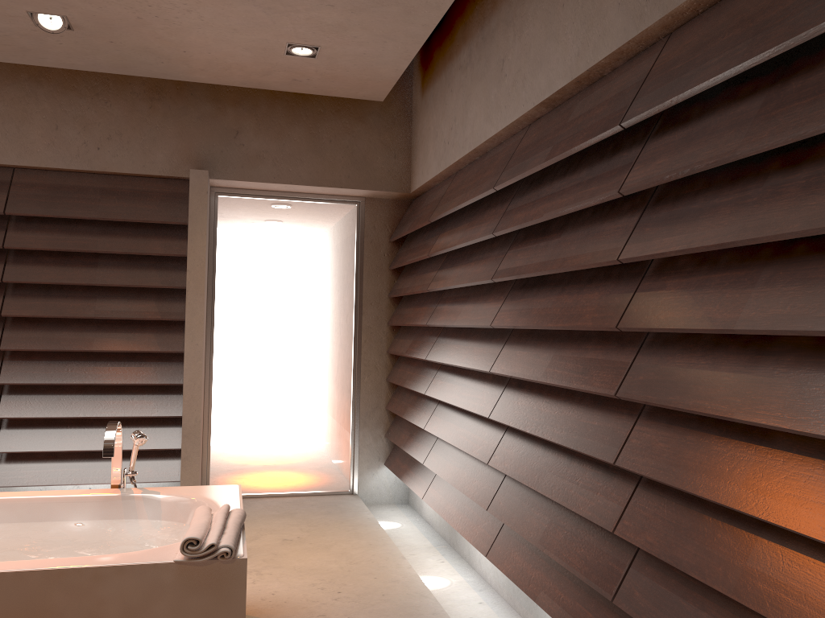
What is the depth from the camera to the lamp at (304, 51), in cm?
356.8
